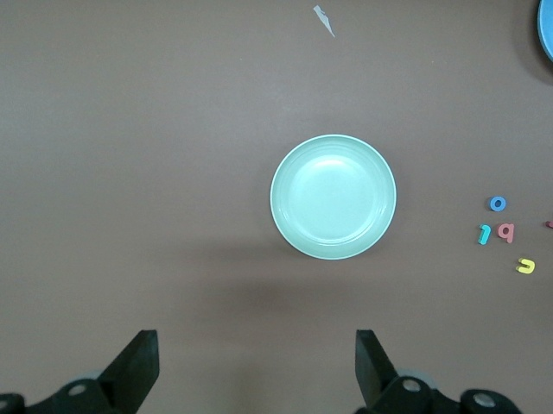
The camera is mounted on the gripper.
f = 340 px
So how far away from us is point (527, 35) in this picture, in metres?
0.511 metres
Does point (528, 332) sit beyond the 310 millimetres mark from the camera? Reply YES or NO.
YES
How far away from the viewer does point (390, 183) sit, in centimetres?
52.3 centimetres
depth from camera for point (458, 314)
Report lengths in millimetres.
569 millimetres
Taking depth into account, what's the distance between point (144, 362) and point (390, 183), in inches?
18.2 inches
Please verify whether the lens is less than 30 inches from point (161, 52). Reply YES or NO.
YES
